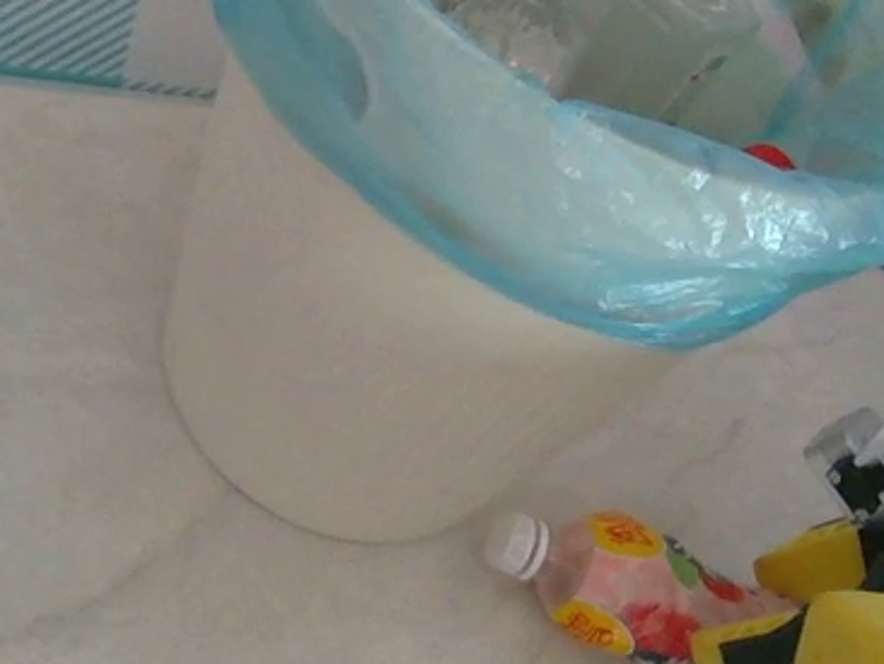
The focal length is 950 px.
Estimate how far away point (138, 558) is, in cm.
44.2
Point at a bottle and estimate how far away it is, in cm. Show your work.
Location: (617, 583)
Opposite edges: (601, 647), (661, 537)
Size in pixels = √((661 − 601)² + (647 − 537)²) = 125 px
Real size ≈ 6.1 cm
Depth = focal length × real size ÷ size in pixels = 950 × 6.1 ÷ 125 = 46.4 cm
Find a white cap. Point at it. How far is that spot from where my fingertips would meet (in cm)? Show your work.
Where the fingertips would meet: at (356, 644), depth ≈ 9.3 cm
White cap: at (520, 537), depth ≈ 46.1 cm
Forward = object depth − fingertip depth = 46.1 − 9.3 = 36.8 cm
Right of the fingertips ≈ 8.3 cm
Down from the fingertips ≈ 8.7 cm
Distance = √(forward² + right² + down²) = √(36.8² + 8.3² + 8.7²) = 38.7 cm
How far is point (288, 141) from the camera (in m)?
0.305
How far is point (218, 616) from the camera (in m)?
0.439
